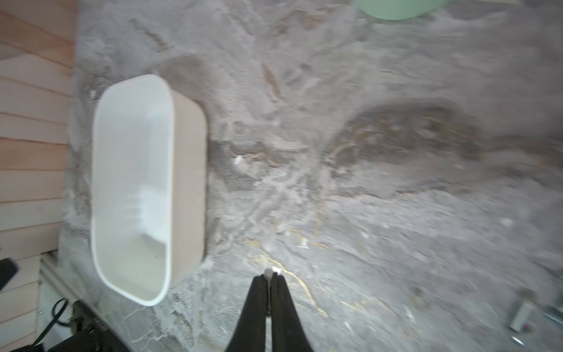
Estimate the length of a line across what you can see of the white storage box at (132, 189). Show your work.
Physical size ≈ 16.0 cm
Opposite edges: (91, 189), (205, 191)
Apparent size = √((205 - 91)² + (191 - 189)²) = 114 px
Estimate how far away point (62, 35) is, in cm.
43.9
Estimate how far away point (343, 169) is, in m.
0.192
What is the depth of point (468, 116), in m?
0.153
